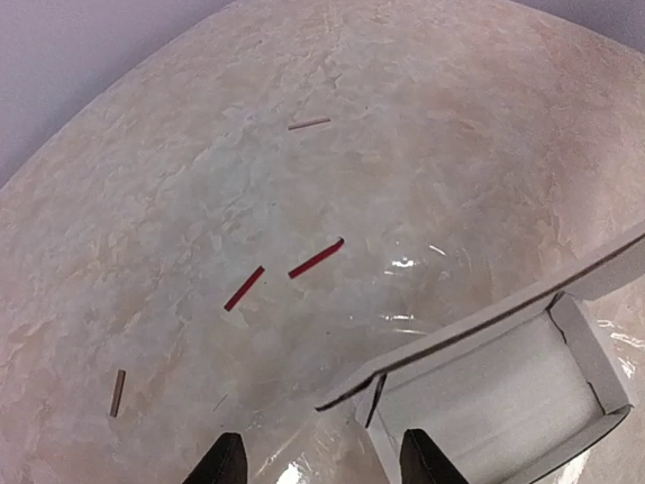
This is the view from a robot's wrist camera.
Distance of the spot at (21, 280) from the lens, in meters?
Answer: 0.268m
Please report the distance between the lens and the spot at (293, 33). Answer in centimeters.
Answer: 41.7cm
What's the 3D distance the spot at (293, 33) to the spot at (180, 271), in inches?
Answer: 12.4in
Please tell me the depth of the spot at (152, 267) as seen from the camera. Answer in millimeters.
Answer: 259mm
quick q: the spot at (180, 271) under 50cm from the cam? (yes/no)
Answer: yes
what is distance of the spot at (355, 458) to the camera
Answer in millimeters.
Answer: 181mm
